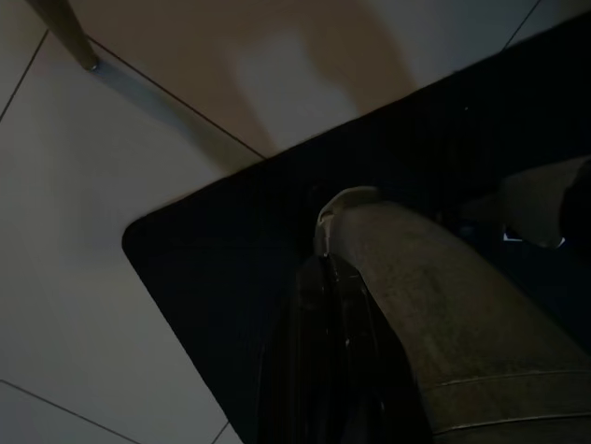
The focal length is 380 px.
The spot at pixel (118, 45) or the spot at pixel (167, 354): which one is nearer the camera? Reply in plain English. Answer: Out of the spot at pixel (118, 45) and the spot at pixel (167, 354), closest to the camera is the spot at pixel (118, 45).
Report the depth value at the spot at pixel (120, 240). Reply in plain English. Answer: The distance from the camera to the spot at pixel (120, 240) is 622mm.
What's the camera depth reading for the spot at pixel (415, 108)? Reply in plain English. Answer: From the lens, the spot at pixel (415, 108) is about 627mm away.
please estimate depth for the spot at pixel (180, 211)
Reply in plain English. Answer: The estimated depth of the spot at pixel (180, 211) from the camera is 623mm.
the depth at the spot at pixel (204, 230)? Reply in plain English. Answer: The range from the camera to the spot at pixel (204, 230) is 632mm.
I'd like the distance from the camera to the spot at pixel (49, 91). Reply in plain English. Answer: The z-distance from the camera to the spot at pixel (49, 91) is 572mm.
